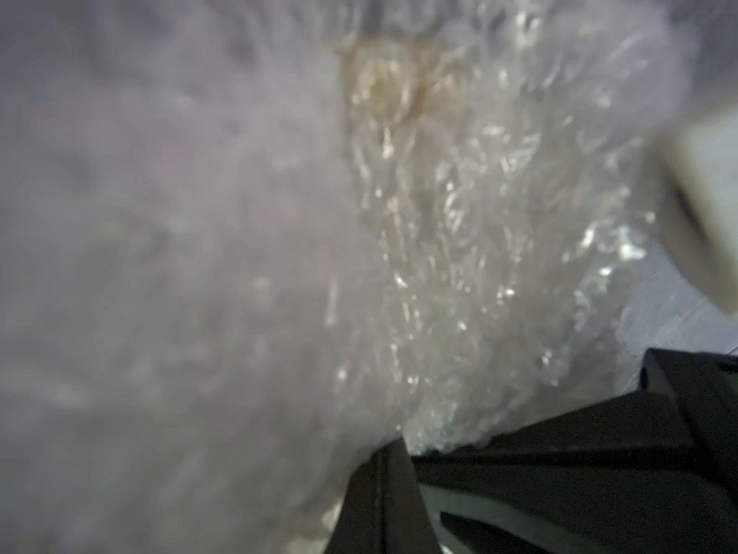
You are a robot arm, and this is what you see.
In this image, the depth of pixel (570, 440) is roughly 0.07 m.
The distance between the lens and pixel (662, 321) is 0.19 m.
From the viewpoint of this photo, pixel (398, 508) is 0.07 m away.
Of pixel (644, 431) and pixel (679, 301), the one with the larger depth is pixel (679, 301).
